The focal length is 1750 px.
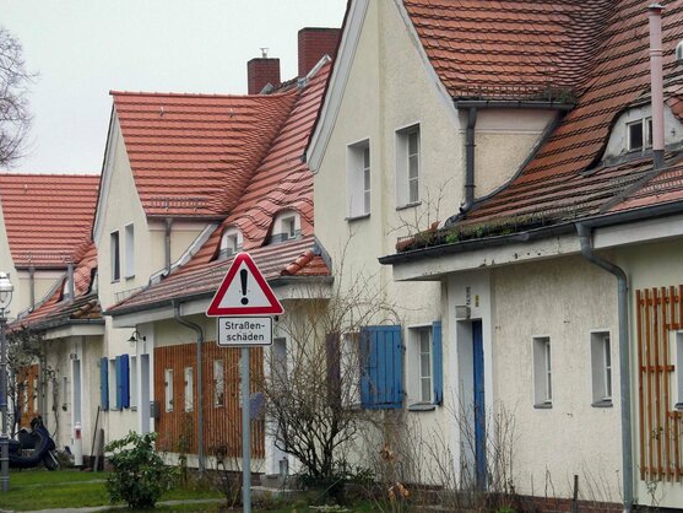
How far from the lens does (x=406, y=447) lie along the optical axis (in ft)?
73.1

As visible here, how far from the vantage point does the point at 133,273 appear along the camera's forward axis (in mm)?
37485

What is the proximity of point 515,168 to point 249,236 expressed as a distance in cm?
1019

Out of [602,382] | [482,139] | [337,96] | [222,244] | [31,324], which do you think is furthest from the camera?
[31,324]

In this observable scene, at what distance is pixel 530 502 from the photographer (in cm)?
1990

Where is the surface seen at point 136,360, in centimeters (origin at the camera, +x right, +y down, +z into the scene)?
(-436, 221, 3723)

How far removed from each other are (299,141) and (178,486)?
332 inches

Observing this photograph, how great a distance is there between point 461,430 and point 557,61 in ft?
17.5

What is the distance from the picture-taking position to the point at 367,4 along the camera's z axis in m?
25.2

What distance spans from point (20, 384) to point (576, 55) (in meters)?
23.5

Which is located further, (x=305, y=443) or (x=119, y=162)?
(x=119, y=162)

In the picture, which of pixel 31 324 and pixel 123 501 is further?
pixel 31 324

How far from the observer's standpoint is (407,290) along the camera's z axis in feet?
77.8

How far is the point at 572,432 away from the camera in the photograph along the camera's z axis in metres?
19.1

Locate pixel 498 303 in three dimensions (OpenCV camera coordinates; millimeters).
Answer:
(1864, 561, 20759)

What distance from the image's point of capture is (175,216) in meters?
35.4

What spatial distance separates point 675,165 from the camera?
17.6m

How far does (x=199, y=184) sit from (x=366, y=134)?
1176 centimetres

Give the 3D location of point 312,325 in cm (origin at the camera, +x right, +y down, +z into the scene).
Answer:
(-40, 95, 2392)

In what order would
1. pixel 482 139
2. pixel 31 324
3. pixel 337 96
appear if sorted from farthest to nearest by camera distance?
pixel 31 324, pixel 337 96, pixel 482 139

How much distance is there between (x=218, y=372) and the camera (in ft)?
100.0

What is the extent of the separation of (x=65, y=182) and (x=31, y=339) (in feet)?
34.7

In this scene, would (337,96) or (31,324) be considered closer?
(337,96)
